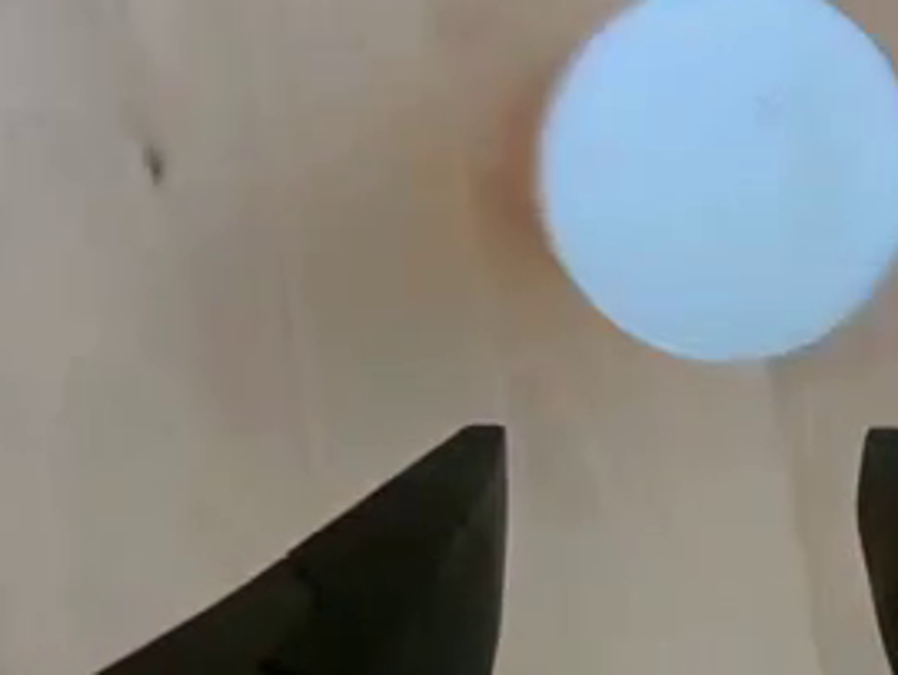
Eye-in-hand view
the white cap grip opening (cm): 4.4
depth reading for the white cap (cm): 12.2
